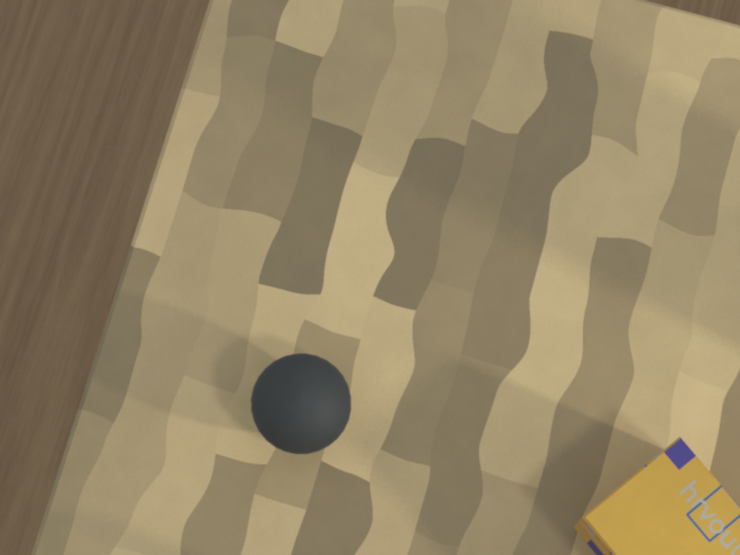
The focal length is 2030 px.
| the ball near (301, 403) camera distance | 78 cm. |
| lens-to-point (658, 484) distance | 78 cm. |
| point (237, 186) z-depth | 85 cm. |
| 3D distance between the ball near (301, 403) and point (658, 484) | 14 cm. |
